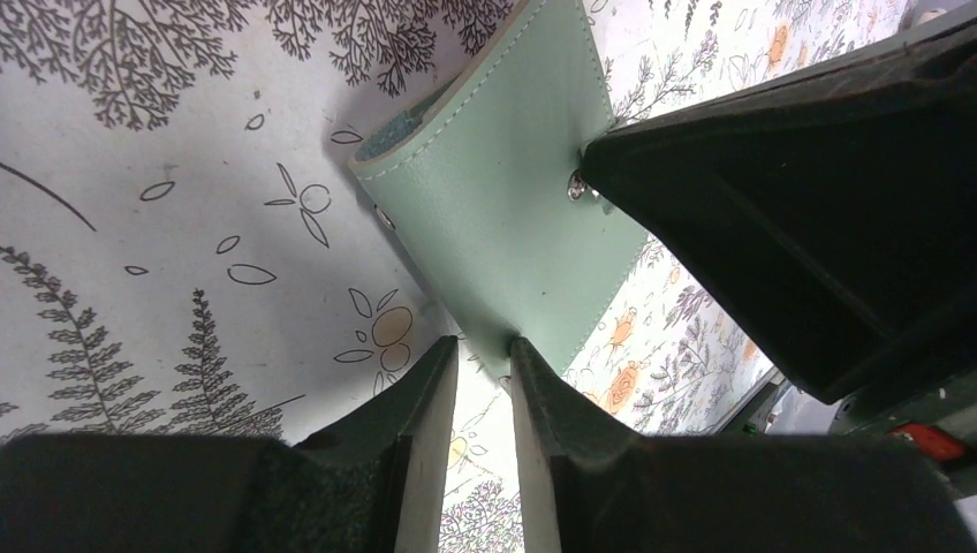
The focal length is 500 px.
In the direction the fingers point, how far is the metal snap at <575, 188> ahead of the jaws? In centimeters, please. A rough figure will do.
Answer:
3 centimeters
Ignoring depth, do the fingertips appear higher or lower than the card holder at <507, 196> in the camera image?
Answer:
lower
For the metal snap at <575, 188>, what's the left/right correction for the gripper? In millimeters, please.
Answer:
27 millimeters to the right
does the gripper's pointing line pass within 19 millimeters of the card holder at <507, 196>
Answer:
no
